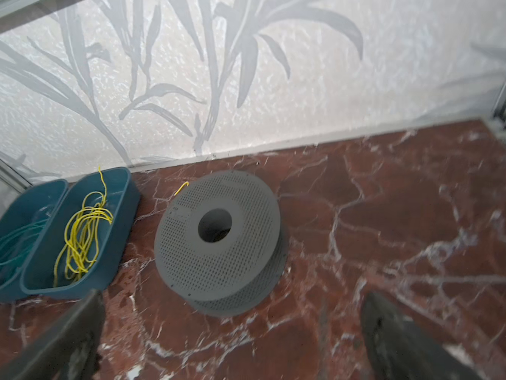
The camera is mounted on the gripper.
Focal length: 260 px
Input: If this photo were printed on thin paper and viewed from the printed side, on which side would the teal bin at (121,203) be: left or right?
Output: Left
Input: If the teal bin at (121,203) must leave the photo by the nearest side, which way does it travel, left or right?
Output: Left
